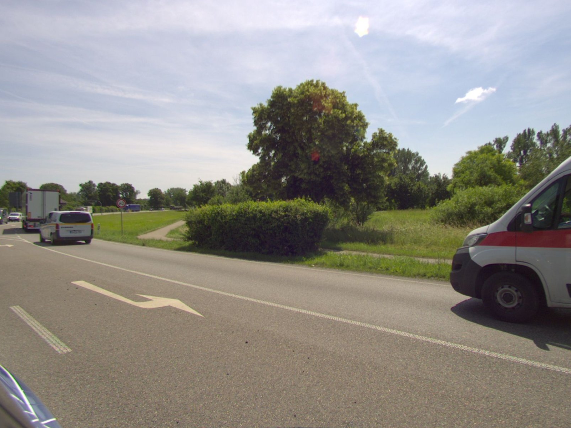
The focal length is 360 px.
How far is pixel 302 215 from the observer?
12354mm

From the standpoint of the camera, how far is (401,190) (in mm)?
45509

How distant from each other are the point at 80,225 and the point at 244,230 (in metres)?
10.7

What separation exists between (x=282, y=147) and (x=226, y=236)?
7.26 meters

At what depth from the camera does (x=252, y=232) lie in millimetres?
13685

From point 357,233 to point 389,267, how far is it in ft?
25.3

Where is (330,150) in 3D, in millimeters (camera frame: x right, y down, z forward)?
(2197, -2993, 17076)

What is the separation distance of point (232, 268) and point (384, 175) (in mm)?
12709

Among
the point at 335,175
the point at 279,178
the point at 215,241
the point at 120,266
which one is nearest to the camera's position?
the point at 120,266

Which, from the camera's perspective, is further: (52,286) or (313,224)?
(313,224)

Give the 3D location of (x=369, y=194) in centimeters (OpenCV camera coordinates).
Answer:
(463, -105, 1927)

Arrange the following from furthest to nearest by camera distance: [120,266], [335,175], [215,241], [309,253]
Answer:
[335,175]
[215,241]
[309,253]
[120,266]

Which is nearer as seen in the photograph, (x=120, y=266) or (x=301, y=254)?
(x=120, y=266)

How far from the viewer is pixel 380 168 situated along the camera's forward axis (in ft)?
61.4

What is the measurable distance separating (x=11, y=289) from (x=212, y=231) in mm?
8566

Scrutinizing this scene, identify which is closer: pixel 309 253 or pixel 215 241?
pixel 309 253

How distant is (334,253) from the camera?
14.6m

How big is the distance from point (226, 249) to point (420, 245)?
8232 millimetres

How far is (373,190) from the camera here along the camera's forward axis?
1907 centimetres

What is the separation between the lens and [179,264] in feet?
37.5

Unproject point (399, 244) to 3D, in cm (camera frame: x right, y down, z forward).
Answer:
(508, 131, 1553)

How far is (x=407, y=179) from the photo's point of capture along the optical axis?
45.9 meters

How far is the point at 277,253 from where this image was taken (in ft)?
42.6
